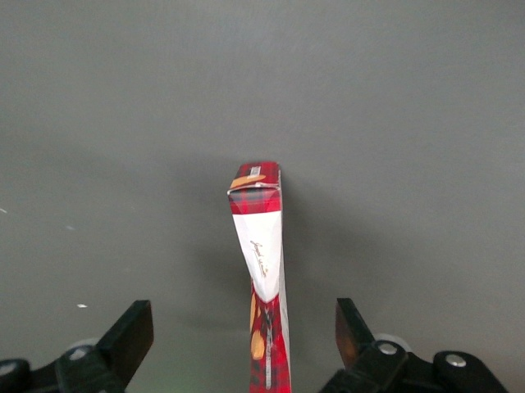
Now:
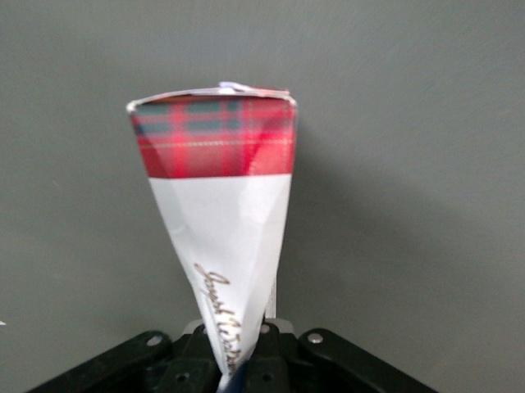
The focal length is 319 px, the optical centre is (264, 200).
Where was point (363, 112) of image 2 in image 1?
[321, 161]
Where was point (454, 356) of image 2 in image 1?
[388, 308]
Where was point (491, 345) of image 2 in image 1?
[409, 299]
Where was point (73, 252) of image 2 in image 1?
[139, 252]
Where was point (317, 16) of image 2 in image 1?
[292, 111]
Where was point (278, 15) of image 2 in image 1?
[271, 110]
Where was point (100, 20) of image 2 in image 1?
[167, 112]
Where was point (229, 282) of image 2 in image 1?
[262, 246]
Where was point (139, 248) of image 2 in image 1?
[185, 247]
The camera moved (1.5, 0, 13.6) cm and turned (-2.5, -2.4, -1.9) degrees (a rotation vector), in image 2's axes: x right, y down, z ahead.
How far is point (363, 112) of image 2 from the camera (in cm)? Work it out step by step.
Match in image 1: (321, 161)
Lens distortion: small
Corrected for the turn = (321, 161) rotated by (2.5, 2.4, 1.9) degrees = (337, 149)
Shift in y = 149 - 112 = 37 px
Pixels from centre = 149 - 200 = -51 px
Depth = (focal length * move down - pixels from centre * move ahead) / shift = (319 * 0 - (-51) * 13.6) / 37 = (0 - (-693.6)) / 37 = 693.6 / 37 = 18.7 cm
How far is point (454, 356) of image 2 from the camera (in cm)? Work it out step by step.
Match in image 1: (388, 308)
Lens distortion: small
Corrected for the turn = (388, 308) rotated by (2.5, 2.4, 1.9) degrees = (398, 299)
Shift in y = 299 - 356 = -57 px
Pixels from centre = 299 - 200 = 99 px
Depth = (focal length * move down - pixels from centre * move ahead) / shift = (319 * 0 - 99 * 13.6) / (-57) = (0 - 1346.4) / (-57) = -1346.4 / (-57) = 23.6 cm
